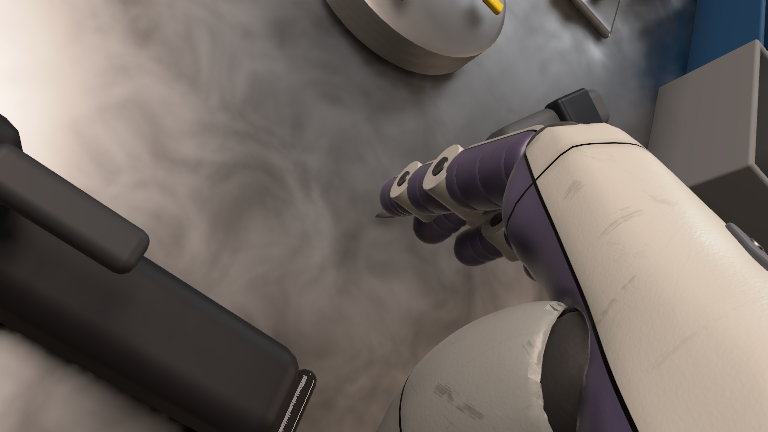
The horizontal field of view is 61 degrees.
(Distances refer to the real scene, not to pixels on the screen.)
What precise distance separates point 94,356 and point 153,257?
0.075m

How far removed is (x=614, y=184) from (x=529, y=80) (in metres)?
0.496

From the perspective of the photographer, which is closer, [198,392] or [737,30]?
[198,392]

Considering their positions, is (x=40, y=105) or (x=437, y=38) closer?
(x=40, y=105)

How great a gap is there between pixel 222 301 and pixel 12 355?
0.101m

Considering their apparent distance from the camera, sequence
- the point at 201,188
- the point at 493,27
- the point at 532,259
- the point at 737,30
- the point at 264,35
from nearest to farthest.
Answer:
1. the point at 532,259
2. the point at 201,188
3. the point at 264,35
4. the point at 493,27
5. the point at 737,30

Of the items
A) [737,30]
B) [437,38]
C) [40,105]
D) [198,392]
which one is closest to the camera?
[198,392]

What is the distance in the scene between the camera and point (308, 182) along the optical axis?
0.408 meters

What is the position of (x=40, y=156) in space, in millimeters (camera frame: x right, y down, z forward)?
(-167, -29, 319)

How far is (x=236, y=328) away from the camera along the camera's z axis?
301 millimetres

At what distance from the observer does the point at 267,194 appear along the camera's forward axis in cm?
38.8

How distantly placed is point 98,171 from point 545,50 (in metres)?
0.431

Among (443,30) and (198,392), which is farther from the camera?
(443,30)

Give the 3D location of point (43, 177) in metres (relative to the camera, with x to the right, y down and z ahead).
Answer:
(-0.115, -0.013, 0.221)

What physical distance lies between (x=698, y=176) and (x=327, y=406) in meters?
0.403

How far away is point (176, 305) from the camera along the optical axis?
11.31 inches

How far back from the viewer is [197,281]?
0.346m

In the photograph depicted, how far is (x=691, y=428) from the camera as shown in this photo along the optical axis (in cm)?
7.3

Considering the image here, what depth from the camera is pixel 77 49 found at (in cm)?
34.6

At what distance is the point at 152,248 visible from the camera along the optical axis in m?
0.337

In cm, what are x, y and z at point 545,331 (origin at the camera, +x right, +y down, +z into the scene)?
(2.4, 1.7, 9.8)

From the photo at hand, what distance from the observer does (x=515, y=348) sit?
0.320 feet
